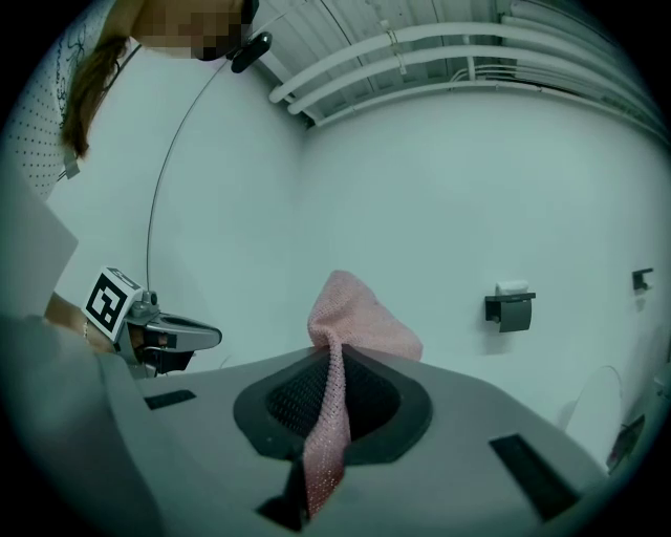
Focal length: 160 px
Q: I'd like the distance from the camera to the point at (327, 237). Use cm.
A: 91.4 centimeters
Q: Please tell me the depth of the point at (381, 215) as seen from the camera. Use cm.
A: 77.5 centimeters
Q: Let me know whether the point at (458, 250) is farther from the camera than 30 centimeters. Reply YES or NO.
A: YES
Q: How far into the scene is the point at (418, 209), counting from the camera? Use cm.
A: 68.6 centimeters
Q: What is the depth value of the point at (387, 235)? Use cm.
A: 74.6 centimeters
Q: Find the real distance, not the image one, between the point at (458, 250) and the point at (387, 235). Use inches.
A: 13.0 inches
